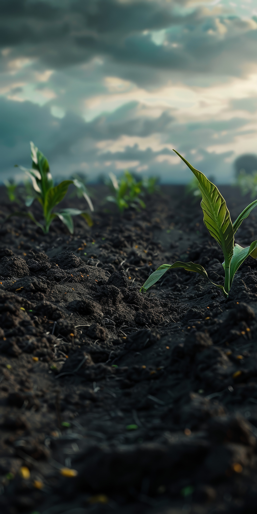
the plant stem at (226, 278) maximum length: 4 cm.
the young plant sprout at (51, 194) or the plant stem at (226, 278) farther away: The young plant sprout.
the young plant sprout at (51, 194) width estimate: 16 cm.
